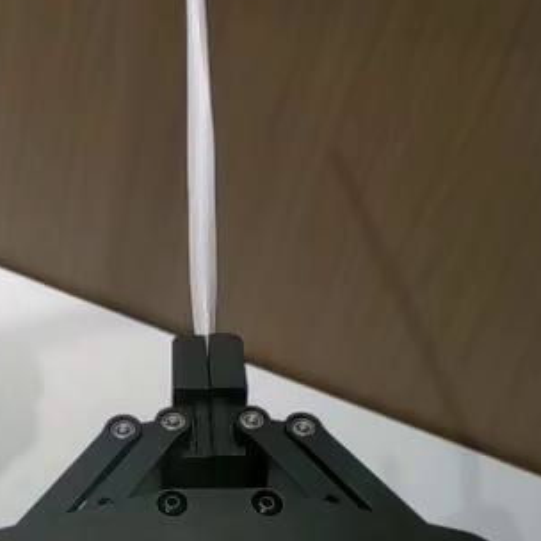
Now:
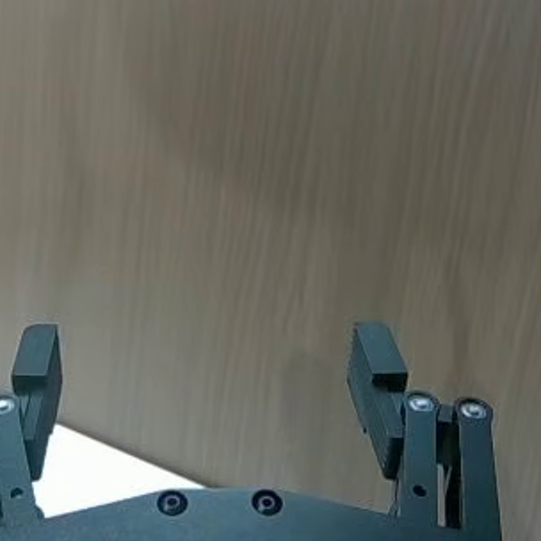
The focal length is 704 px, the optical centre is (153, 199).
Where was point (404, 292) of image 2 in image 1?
[223, 52]
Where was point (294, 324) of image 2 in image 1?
[100, 89]
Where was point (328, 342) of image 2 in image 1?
[137, 109]
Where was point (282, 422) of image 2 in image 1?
[86, 198]
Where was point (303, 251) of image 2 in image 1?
[112, 2]
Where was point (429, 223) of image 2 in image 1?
out of view
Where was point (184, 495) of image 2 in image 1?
on the gripper
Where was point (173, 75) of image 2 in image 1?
out of view
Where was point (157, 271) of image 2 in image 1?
out of view
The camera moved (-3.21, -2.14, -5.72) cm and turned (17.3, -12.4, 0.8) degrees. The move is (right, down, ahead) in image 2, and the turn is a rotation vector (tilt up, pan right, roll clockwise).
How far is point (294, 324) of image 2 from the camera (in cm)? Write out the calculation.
Same point in image 1: (100, 89)
Lens distortion: small
Corrected for the turn = (100, 89) rotated by (-17.3, 12.4, -0.8) degrees = (254, 304)
Parallax in x = 254 - 294 = -40 px
Pixels from centre = 254 - 153 = 101 px
Depth = (focal length * move right - pixels from centre * move ahead) / parallax = (704 * (-3.21) - 101 * (-5.72)) / (-40) = (-2259.84 - (-577.72)) / (-40) = -1682.12 / (-40) = 42.1 cm
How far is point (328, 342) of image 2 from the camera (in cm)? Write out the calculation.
Same point in image 1: (137, 109)
Lens distortion: small
Corrected for the turn = (137, 109) rotated by (-17.3, 12.4, -0.8) degrees = (293, 324)
Parallax in x = 293 - 328 = -35 px
Pixels from centre = 293 - 153 = 140 px
Depth = (focal length * move right - pixels from centre * move ahead) / parallax = (704 * (-3.21) - 140 * (-5.72)) / (-35) = (-2259.84 - (-800.8)) / (-35) = -1459.04 / (-35) = 41.7 cm
